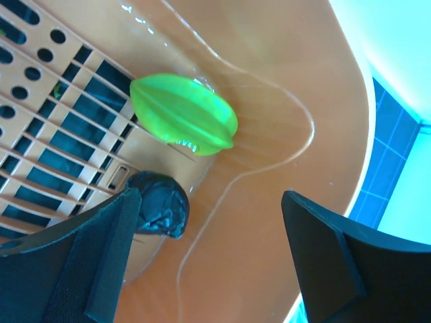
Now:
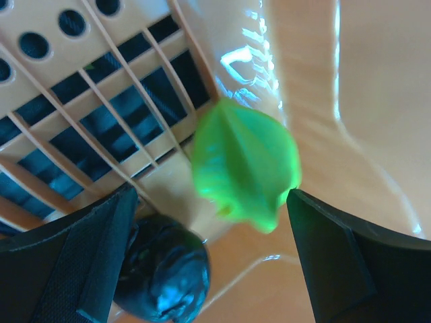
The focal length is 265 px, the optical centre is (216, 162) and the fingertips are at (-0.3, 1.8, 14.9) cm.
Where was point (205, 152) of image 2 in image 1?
[148, 118]
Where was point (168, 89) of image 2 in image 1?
[104, 88]
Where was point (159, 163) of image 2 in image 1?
[125, 138]
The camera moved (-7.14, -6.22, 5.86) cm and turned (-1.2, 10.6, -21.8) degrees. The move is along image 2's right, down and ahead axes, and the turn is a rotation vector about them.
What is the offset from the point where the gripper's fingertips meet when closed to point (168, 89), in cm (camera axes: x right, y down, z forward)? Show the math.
Match in image 1: (104, 88)
Lens distortion: small
Corrected for the turn = (104, 88) rotated by (1.2, -10.6, 21.8) degrees = (83, 25)
Disparity in x = 83 - 168 = -85 px
Pixels from centre = 83 - 216 = -133 px
Depth = (focal length × move right - pixels from centre × move ahead) / disparity = (265 × (-7.14) - (-133) × 5.86) / (-85) = (-1892.1 - (-779.38)) / (-85) = -1112.72 / (-85) = 13.1 cm
Right of the camera = (x - centre x) × depth / focal length = (168 - 216) × 13.1 / 265 = -2.4 cm
Down from the camera = (y - centre y) × depth / focal length = (89 - 162) × 13.1 / 265 = -3.6 cm
From the fingertips = (right, down, depth) - fingertips = (-2.4, -3.6, 13.1) - (-0.3, 1.8, 14.9) = (-2.1, -5.4, -1.8) cm
Is that point where the fingertips would close? no
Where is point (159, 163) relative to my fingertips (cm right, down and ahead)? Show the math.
Match in image 1: (125, 138)
Lens distortion: small
Corrected for the turn = (125, 138) rotated by (1.2, -10.6, 21.8) degrees = (85, 86)
Disparity in y = 86 - 163 = -77 px
Pixels from centre = 86 - 162 = -76 px
Depth = (focal length × move down - pixels from centre × move ahead) / disparity = (265 × (-6.22) - (-76) × 5.86) / (-77) = (-1648.3 - (-445.36)) / (-77) = -1202.94 / (-77) = 15.6 cm
Right of the camera = (x - centre x) × depth / focal length = (159 - 216) × 15.6 / 265 = -3.4 cm
Down from the camera = (y - centre y) × depth / focal length = (163 - 162) × 15.6 / 265 = 0.1 cm
From the fingertips = (right, down, depth) - fingertips = (-3.4, 0.1, 15.6) - (-0.3, 1.8, 14.9) = (-3.1, -1.7, 0.7) cm
Is that point where the fingertips would close? no
